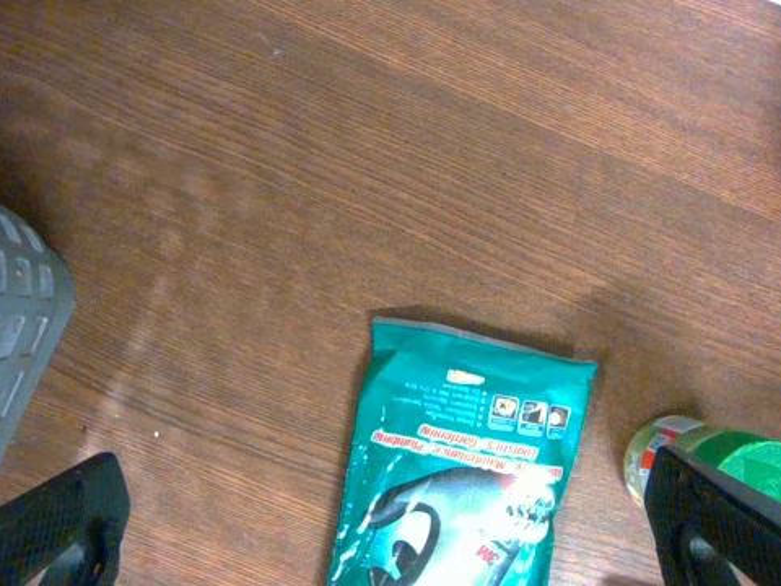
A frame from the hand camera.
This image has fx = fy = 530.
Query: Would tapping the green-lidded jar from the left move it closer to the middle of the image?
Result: no
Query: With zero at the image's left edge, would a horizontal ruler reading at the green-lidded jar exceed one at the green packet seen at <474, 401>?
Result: yes
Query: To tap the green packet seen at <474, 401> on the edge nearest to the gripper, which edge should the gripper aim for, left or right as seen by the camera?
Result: left
